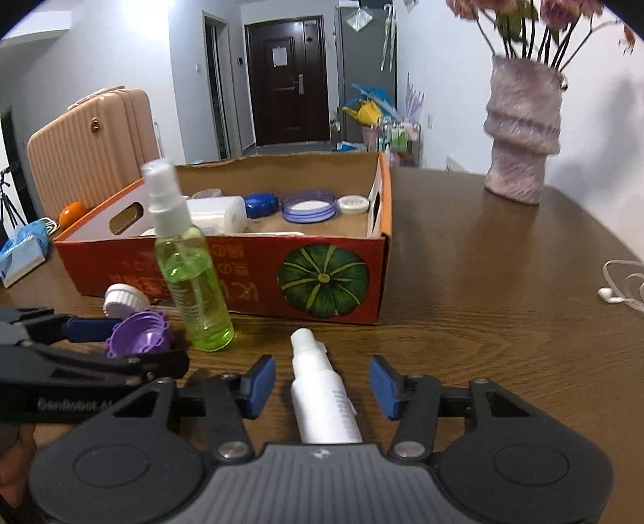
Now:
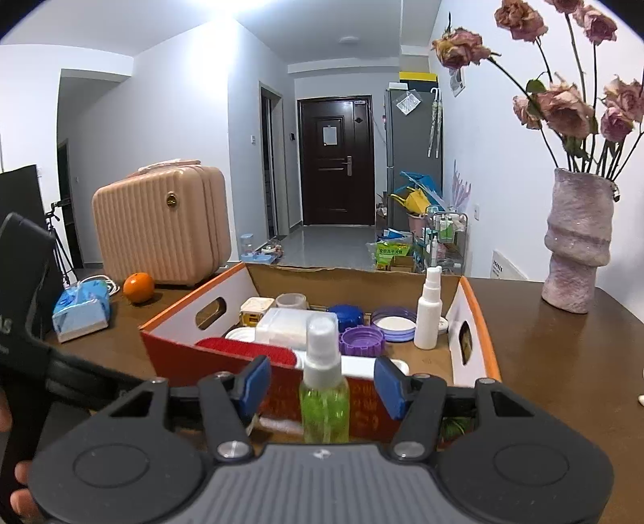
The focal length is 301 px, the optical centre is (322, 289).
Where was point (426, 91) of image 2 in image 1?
[379, 8]
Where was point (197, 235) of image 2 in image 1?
[122, 154]
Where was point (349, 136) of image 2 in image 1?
[300, 55]
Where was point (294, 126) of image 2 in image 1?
[241, 51]
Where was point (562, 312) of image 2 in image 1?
[509, 202]
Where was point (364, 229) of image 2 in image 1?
[320, 145]
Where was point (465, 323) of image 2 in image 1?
[377, 194]
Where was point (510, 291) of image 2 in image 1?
[448, 179]
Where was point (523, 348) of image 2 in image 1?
[455, 227]
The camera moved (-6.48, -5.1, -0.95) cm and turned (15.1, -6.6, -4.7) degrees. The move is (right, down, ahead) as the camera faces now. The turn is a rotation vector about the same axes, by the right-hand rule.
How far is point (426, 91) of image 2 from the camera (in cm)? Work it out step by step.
In image 1: (379, 8)
Lens distortion: too large to triangulate
Depth ~ 241.5 cm
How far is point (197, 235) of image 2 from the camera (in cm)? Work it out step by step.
In image 1: (122, 154)
Lens distortion: too large to triangulate
Depth ~ 51.6 cm
